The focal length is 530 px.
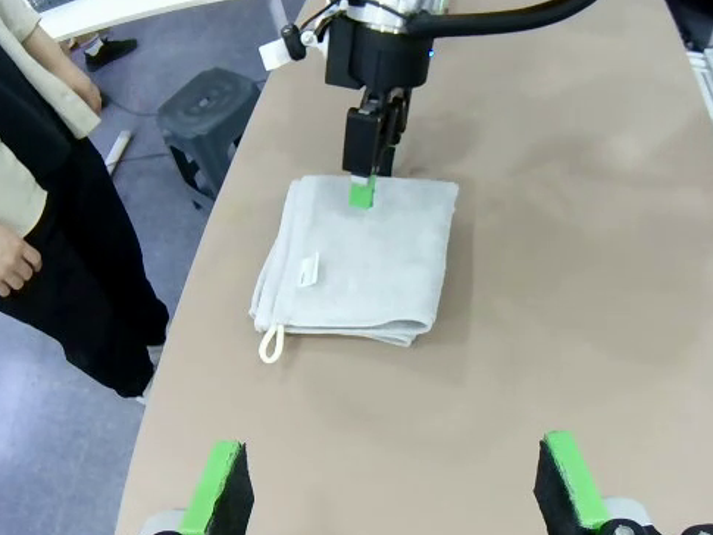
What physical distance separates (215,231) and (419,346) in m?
0.27

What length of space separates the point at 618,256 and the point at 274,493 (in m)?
0.39

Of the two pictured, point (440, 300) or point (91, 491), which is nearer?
point (440, 300)

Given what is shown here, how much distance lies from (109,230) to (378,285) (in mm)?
831

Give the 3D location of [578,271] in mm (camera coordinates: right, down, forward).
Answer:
(212, 1, 481)

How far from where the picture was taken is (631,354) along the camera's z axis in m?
0.43

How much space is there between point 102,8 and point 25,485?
144.2cm

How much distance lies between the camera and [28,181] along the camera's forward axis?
746mm

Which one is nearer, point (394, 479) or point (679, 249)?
point (394, 479)

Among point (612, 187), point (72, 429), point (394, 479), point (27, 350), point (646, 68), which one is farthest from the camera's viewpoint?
point (27, 350)

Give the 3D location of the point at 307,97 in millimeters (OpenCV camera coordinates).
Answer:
(-66, -225, 684)

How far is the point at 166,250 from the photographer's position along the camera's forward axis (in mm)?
1785

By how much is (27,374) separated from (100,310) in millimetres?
977

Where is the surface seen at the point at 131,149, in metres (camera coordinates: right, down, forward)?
(-0.966, -0.515, 2.123)

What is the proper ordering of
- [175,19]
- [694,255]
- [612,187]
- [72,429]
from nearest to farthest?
[694,255]
[612,187]
[72,429]
[175,19]

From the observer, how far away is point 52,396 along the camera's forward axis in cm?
157.0

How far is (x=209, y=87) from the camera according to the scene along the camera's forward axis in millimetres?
1533

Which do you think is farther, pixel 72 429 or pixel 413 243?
pixel 72 429

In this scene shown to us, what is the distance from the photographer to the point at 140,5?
993mm

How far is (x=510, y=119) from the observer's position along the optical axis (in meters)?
0.60

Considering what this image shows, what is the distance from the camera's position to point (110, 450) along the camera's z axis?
1434 millimetres

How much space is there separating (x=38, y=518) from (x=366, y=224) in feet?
5.07

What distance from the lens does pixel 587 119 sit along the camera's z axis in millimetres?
580
